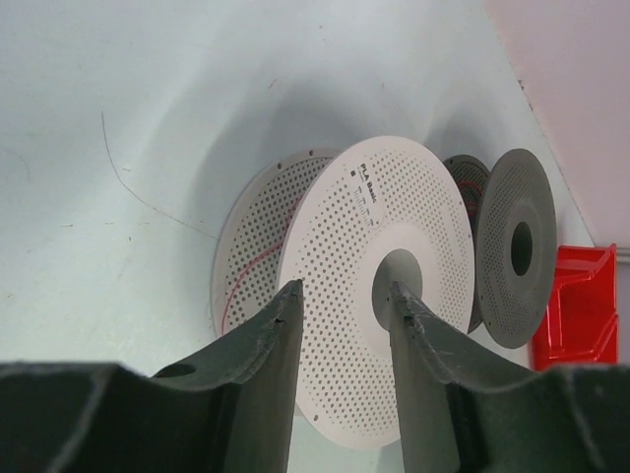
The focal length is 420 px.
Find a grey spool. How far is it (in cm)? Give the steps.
Position in the image: (518, 222)
Edges: (516, 150), (516, 347)
Span in the image = 347 - 150 = 197 px
True span ≈ 19.3 cm
Depth = focal length * true span / span in the image = 420 * 19.3 / 197 = 41.1 cm
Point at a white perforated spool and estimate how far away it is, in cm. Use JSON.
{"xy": [344, 234], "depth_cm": 23.9}
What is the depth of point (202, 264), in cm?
24.7
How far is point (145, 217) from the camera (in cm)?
22.2
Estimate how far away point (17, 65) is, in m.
0.181
